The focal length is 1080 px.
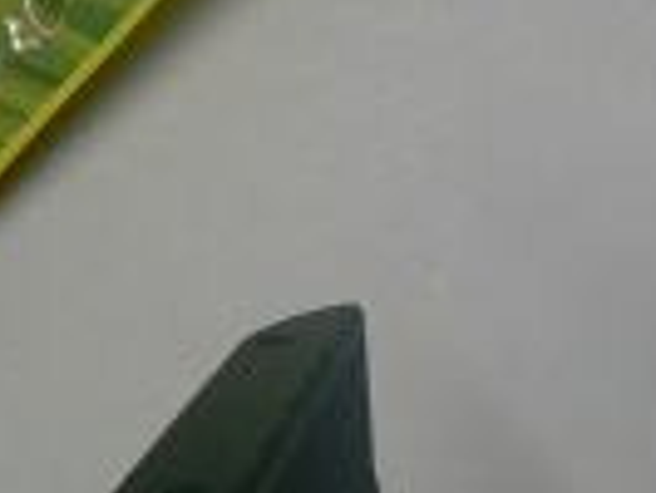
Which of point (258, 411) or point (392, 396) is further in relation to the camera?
point (392, 396)

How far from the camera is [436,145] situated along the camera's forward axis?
17.3 centimetres

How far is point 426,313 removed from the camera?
15.3 cm

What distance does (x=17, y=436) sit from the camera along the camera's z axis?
0.160 metres

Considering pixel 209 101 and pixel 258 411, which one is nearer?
pixel 258 411

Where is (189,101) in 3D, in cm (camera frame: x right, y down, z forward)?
(-2.2, -2.4, 19.4)

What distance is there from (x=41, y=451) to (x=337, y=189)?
0.184 ft

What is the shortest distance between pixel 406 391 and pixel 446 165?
4.0cm

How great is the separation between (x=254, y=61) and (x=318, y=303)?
55mm

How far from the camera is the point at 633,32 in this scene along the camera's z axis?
177mm

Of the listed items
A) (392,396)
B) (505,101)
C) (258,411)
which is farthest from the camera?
(505,101)

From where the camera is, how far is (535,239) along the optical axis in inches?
6.14

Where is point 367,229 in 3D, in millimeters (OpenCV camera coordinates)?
(7, -3, 166)

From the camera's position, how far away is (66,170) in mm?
190

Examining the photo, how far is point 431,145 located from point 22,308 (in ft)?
0.216

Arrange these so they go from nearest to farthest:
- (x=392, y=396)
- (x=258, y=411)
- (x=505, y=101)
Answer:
(x=258, y=411) → (x=392, y=396) → (x=505, y=101)

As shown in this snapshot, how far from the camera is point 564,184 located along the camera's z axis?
160mm

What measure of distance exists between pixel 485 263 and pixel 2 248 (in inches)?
3.02

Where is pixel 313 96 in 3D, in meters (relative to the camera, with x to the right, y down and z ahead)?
(-0.001, -0.025, 0.187)

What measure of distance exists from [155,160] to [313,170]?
2.7 cm

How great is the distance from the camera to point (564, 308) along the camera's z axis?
0.147 metres

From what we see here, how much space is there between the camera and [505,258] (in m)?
0.155

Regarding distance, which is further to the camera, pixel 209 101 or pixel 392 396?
pixel 209 101
